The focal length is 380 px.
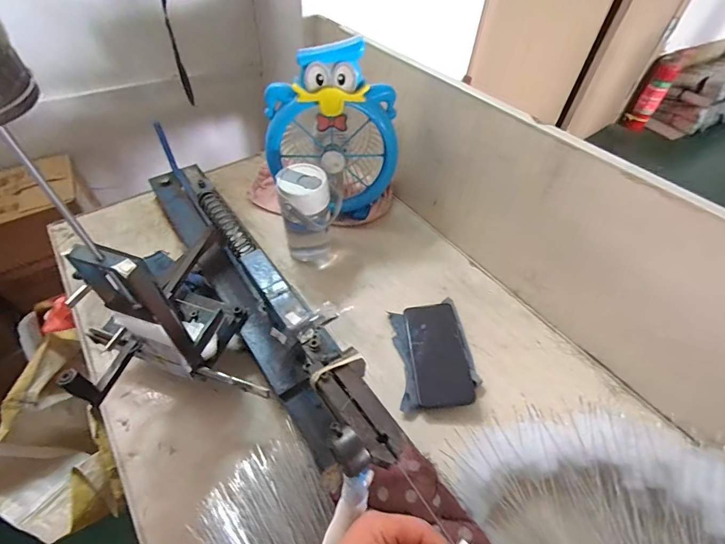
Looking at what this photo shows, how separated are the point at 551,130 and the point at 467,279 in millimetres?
272

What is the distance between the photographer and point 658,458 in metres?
0.435

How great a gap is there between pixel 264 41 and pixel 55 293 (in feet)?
2.753

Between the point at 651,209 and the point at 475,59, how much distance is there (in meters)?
1.328

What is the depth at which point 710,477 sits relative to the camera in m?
0.418

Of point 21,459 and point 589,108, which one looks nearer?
point 21,459

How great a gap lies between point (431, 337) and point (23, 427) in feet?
1.995

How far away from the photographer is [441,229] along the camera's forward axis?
0.735 meters

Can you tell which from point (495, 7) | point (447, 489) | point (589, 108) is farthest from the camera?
point (589, 108)

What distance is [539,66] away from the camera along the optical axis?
1.718 meters

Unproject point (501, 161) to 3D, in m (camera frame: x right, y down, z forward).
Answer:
(0.211, -0.166, 0.568)

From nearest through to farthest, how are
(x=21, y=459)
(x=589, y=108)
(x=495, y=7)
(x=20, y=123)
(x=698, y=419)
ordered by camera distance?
(x=698, y=419)
(x=21, y=459)
(x=20, y=123)
(x=495, y=7)
(x=589, y=108)

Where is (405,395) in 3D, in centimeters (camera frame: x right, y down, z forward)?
(5.9, 16.9, 51.3)

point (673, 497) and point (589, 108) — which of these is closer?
point (673, 497)

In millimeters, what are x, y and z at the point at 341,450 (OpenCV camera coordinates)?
(-18, 155, 327)

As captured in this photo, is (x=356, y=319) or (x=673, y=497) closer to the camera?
(x=673, y=497)

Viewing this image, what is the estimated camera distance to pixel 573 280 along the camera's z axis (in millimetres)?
558

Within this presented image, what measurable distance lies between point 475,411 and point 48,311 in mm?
1014

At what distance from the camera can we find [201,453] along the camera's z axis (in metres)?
0.476

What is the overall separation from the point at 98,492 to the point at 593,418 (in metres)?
0.659

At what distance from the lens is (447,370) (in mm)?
529

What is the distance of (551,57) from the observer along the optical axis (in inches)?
67.39

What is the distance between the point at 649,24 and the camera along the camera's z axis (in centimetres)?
194.6
